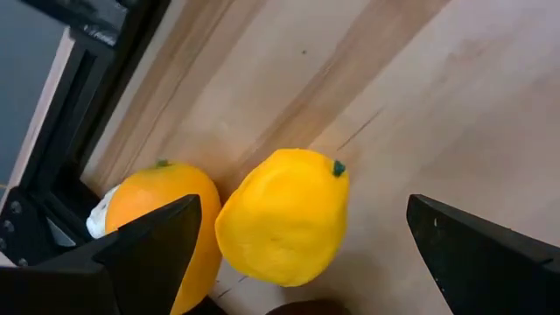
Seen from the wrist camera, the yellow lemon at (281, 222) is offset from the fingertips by 0.010 metres to the left.
